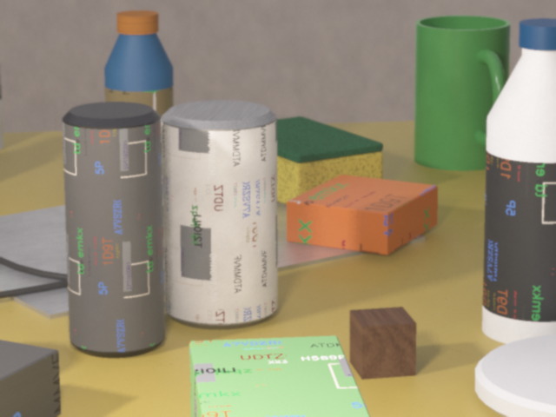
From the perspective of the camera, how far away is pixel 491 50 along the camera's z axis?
1446 millimetres

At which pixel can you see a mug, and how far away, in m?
(457, 88), 1.448 m

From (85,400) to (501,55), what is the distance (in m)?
0.584

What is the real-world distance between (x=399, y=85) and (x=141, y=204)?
3.268 m

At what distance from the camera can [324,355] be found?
814 mm

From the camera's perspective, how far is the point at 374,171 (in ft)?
4.481

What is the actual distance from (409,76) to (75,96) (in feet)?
3.269

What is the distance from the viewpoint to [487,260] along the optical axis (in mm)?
1070

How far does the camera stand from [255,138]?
42.03 inches

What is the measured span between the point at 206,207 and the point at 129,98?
0.311m

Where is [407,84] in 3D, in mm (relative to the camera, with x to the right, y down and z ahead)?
(287, -276, 4251)

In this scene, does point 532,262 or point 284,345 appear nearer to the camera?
point 284,345

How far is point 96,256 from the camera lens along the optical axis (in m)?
1.027

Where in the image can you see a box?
[362,214]

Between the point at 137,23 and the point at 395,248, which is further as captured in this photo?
the point at 137,23

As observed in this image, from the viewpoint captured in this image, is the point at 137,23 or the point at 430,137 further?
the point at 430,137

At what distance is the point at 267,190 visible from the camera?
1.082 metres

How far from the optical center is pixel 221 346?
0.827 meters

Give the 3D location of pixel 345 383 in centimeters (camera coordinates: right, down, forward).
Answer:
(2.8, 7.2, 78.0)
